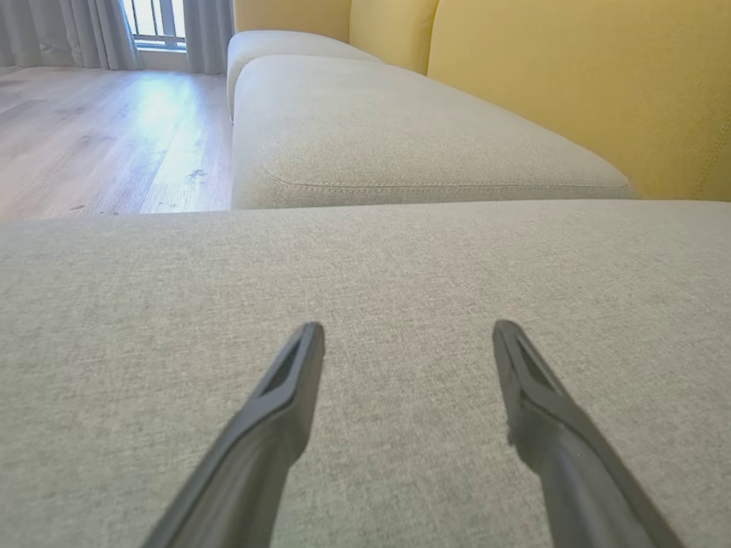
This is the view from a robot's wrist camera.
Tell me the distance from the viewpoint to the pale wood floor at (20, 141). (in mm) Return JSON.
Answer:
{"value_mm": 1606}
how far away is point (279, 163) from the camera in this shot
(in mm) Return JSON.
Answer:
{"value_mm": 512}
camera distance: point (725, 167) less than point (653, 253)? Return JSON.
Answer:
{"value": false}
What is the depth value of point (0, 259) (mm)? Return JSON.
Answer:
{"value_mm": 220}
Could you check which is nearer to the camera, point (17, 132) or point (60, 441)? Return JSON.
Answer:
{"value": "point (60, 441)"}
